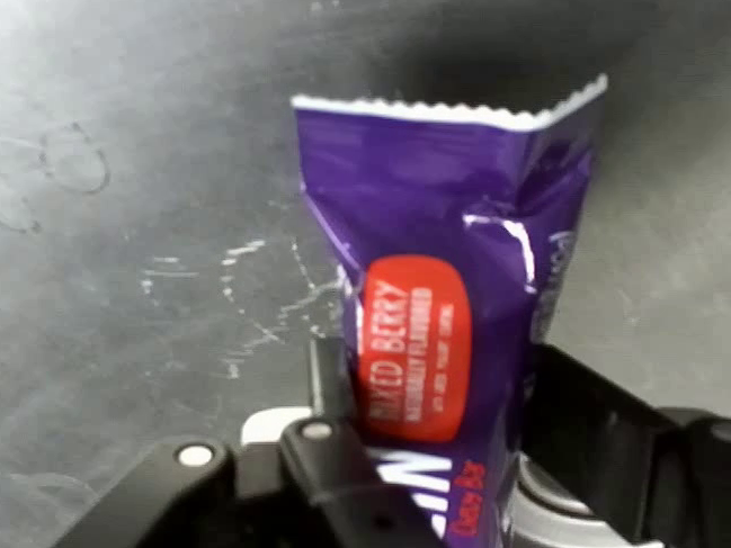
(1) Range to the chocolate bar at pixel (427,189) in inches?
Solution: Around 5.0 inches.
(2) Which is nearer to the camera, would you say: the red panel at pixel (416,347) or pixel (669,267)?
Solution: The red panel at pixel (416,347).
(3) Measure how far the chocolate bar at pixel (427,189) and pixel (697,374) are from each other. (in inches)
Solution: Around 4.1 inches.
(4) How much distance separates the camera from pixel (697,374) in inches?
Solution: Around 7.8 inches.
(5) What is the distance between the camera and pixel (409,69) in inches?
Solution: Around 6.2 inches.
